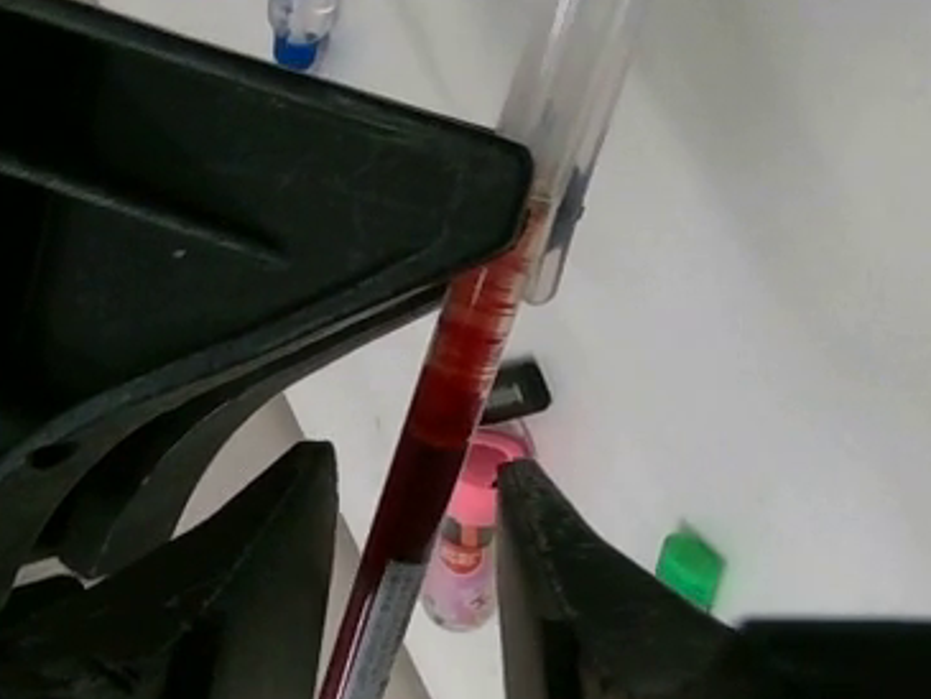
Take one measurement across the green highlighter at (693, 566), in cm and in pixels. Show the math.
Physical size ~ 2.6 cm
Edges: (662, 546), (718, 583)
Size in pixels = sqrt((718 - 662)**2 + (583 - 546)**2) = 67 px
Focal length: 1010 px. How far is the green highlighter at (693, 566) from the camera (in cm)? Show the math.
Distance = focal length * physical size / size in pixels = 1010 * 2.6 / 67 = 39.2 cm
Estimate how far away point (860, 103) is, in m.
0.273
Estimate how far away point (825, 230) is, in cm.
29.8
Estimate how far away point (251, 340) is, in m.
0.136
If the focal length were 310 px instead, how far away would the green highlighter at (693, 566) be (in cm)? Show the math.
Distance = focal length * physical size / size in pixels = 310 * 2.6 / 67 = 12.0 cm
